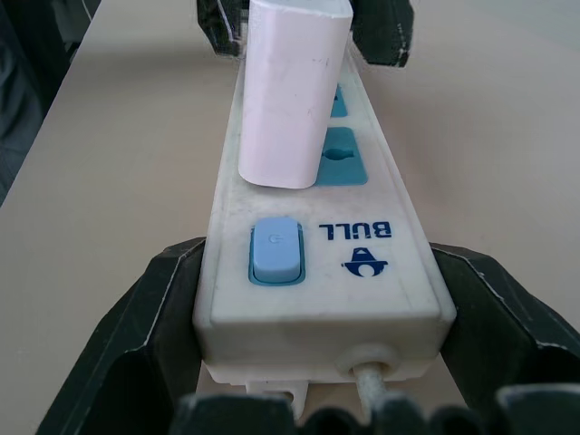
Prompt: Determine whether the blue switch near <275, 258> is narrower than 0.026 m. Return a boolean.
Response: true

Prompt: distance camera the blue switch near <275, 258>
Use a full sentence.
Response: Along the camera's viewing axis, the blue switch near <275, 258> is 0.078 m out.

